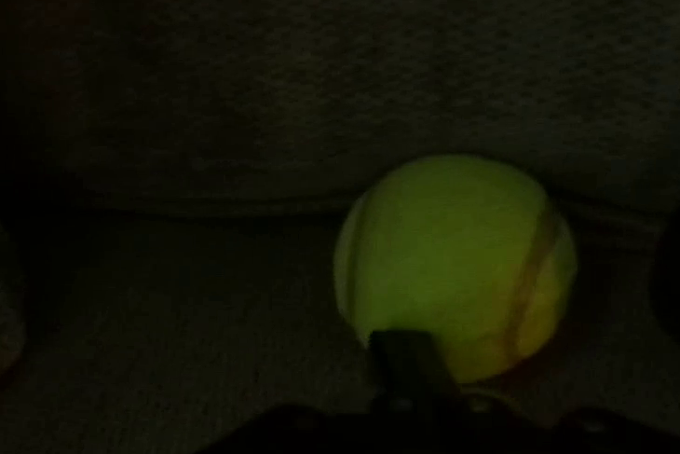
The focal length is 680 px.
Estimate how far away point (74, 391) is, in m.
0.20
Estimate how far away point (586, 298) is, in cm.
18.4
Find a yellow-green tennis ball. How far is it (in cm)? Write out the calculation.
Position in the image: (454, 254)
Edge pixels: (345, 220), (566, 305)
Size in pixels = sqrt((566 - 345)^2 + (305 - 220)^2) = 237 px
True size ≈ 5.8 cm
Distance from the camera = focal length * true size / size in pixels = 680 * 5.8 / 237 = 16.6 cm
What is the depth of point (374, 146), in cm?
17.9
